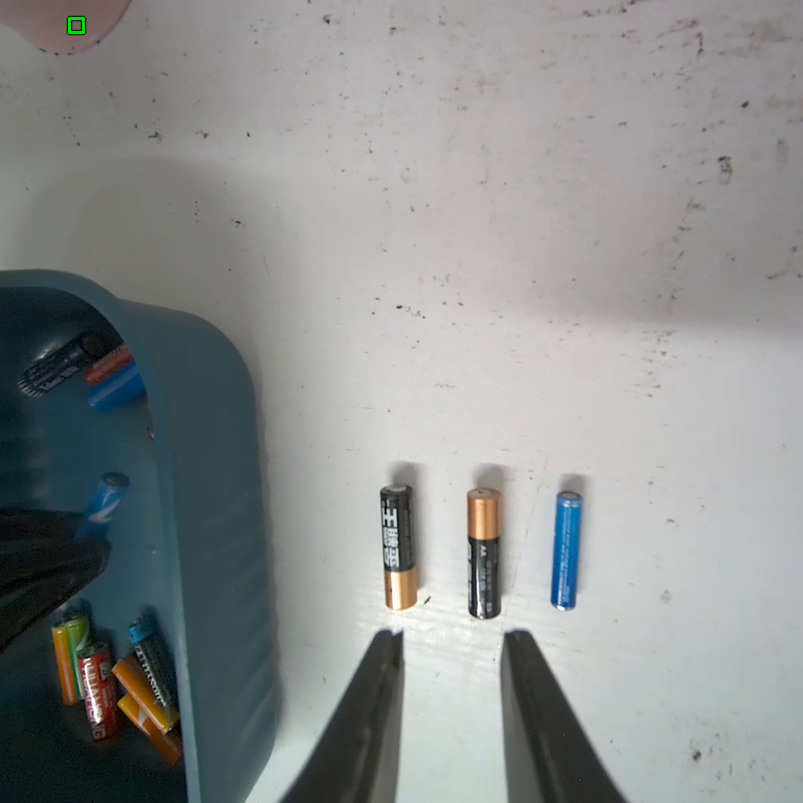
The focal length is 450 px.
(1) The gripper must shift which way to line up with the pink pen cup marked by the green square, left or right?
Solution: The pink pen cup marked by the green square? left.
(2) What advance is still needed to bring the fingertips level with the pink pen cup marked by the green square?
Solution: 18.6 centimeters from the fingertips.
